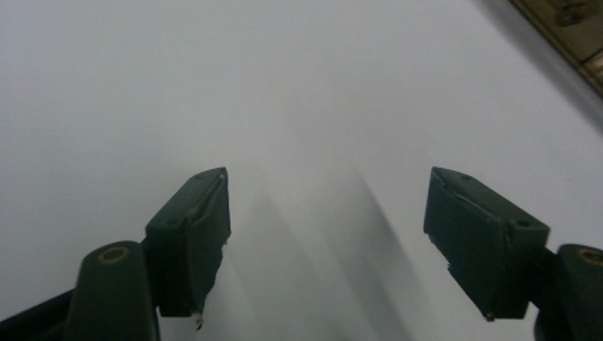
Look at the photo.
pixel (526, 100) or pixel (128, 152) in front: pixel (128, 152)
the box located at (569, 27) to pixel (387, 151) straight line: 14 centimetres
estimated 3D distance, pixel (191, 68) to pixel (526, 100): 17 centimetres
